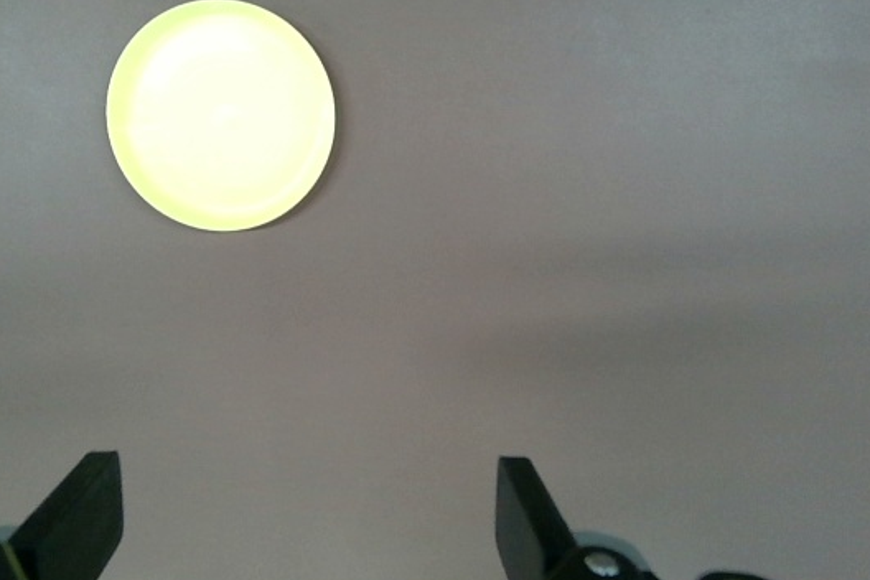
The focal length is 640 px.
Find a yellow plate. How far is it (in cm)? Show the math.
Pixel: (219, 107)
Endpoints: (107, 114), (333, 114)
Apparent size = 333 − 107 = 226 px
True size ≈ 18.7 cm
Depth = focal length × true size ÷ apparent size = 640 × 18.7 ÷ 226 = 53.0 cm
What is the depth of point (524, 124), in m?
0.54
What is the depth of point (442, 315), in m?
0.56
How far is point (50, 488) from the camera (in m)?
0.58
